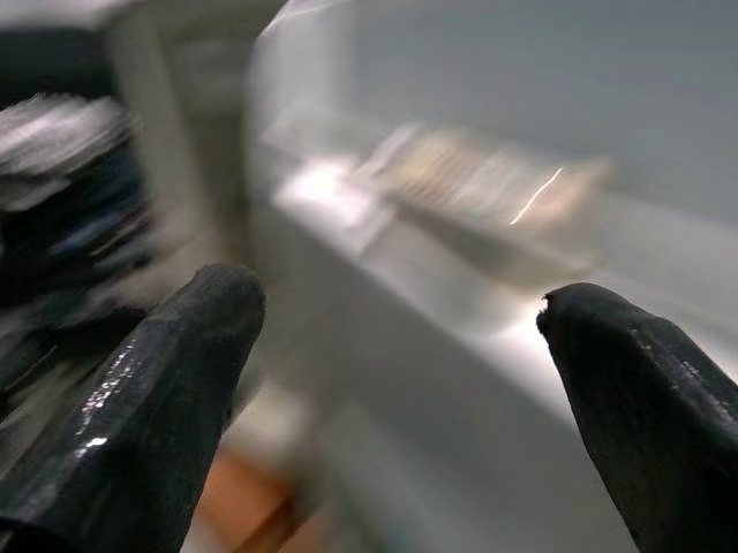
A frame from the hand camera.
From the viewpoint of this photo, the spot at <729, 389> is 6.2 cm away.
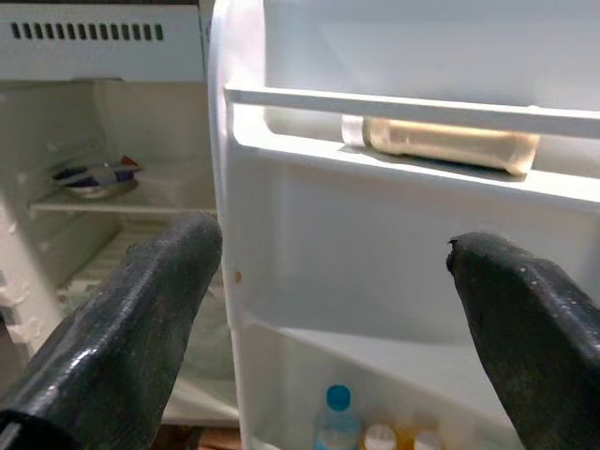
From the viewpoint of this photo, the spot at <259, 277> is 45.4 cm away.
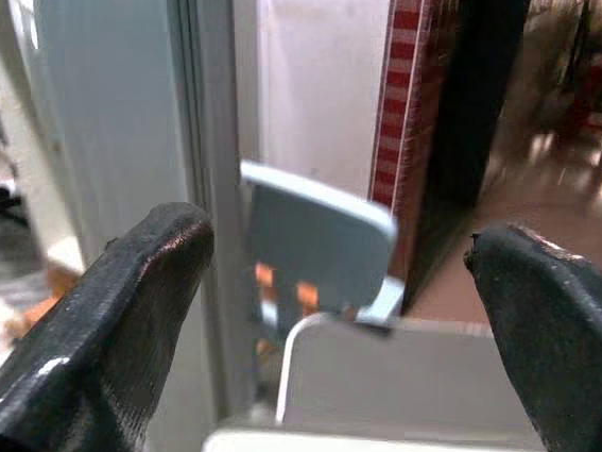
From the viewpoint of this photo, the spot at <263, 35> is 93.7 cm away.
